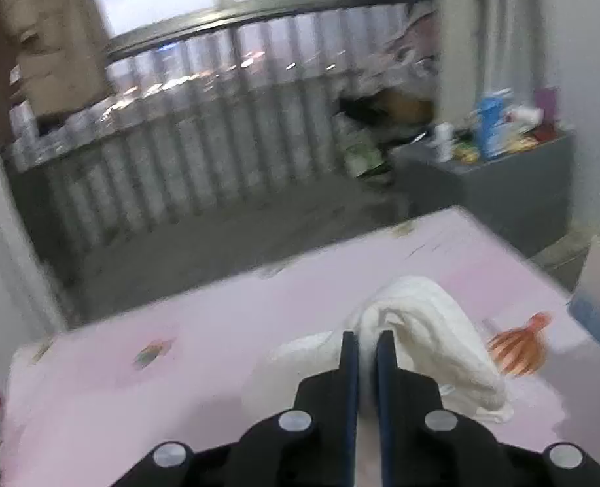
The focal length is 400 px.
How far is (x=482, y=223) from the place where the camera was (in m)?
1.08

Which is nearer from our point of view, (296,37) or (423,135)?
(423,135)

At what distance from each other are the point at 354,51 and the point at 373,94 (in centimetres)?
67.2

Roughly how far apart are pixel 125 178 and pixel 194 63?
78.9 centimetres

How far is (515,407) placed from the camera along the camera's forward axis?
29.6 centimetres

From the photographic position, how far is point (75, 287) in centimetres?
197.4

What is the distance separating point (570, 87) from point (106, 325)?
158.2cm

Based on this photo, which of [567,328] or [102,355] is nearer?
[567,328]

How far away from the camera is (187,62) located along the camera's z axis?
6.680 feet

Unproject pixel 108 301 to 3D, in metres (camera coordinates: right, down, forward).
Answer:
(-0.935, 0.270, 1.767)

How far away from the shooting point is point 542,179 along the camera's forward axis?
43.64 inches

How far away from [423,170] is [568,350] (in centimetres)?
87.5

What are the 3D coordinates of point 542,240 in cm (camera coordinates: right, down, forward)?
(85.4, -1.3, 123.4)

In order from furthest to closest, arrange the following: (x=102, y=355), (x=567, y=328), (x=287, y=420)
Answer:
(x=102, y=355), (x=567, y=328), (x=287, y=420)

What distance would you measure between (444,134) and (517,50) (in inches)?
27.00

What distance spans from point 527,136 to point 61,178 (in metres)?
2.46

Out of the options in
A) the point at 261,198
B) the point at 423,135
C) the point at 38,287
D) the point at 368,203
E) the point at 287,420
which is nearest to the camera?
the point at 287,420

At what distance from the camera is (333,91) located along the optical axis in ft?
7.53

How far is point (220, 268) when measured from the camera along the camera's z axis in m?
1.78

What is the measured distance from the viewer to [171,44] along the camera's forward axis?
1948 mm

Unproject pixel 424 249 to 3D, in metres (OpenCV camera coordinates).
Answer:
(0.179, 0.008, 0.556)

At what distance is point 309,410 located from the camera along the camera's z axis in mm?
86

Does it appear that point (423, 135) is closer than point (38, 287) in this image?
No
